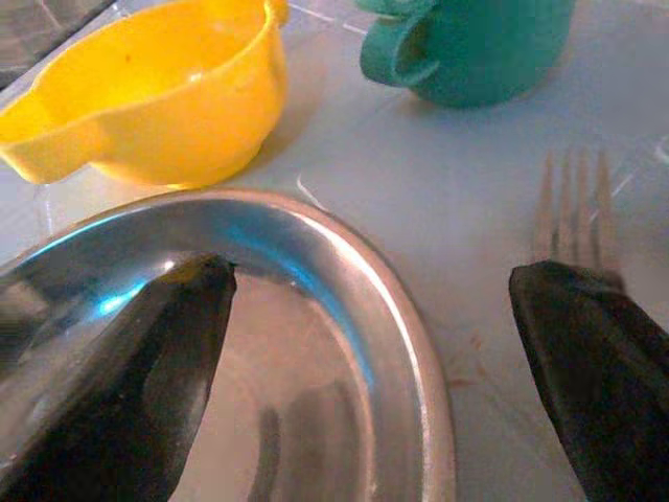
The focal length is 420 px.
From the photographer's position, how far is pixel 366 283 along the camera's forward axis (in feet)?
0.373

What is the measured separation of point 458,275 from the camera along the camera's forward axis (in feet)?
0.441

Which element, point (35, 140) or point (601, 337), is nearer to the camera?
point (601, 337)

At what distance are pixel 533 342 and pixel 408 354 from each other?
0.027 m

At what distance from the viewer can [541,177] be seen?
0.502 ft

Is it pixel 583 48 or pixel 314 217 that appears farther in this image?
pixel 583 48

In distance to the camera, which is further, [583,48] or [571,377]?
[583,48]

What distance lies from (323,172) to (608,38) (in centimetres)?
14.8

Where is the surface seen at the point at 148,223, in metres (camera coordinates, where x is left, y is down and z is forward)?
(0.065, -0.009, 0.148)

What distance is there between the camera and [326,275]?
5.04 inches

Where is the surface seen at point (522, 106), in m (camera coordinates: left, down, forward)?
(-0.080, -0.061, 0.180)

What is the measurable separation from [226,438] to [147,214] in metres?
0.079

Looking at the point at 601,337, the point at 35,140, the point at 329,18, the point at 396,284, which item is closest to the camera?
the point at 601,337

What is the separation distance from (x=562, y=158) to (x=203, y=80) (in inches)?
5.25

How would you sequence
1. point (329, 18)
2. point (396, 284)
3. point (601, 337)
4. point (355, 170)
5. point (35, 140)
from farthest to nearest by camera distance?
point (329, 18)
point (355, 170)
point (35, 140)
point (396, 284)
point (601, 337)

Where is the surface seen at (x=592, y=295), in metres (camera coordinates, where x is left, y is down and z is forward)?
(-0.045, 0.008, 0.074)

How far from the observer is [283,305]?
137 mm

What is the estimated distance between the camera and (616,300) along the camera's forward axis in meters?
0.073

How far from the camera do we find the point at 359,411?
0.363 ft

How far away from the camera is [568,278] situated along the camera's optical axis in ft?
0.267

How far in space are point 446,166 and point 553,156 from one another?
3.9 cm

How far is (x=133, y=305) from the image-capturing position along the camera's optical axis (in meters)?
0.071

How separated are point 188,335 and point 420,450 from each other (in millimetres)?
52
